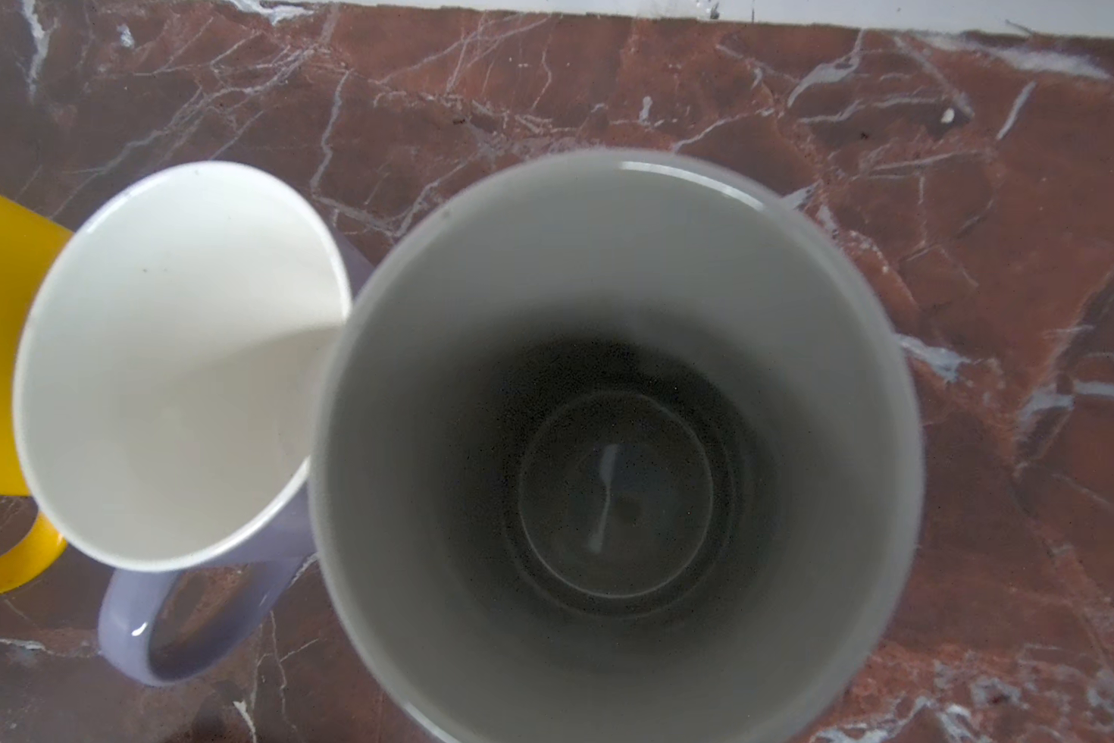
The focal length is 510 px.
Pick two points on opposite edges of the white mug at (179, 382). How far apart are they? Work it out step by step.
Physical size ≈ 11.7 cm
Edges: (122, 670), (223, 162)
Size in the image = √((223 − 122)² + (670 − 162)²) = 518 px
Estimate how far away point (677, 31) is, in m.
0.199
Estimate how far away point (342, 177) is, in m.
0.215
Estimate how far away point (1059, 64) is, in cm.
17.2
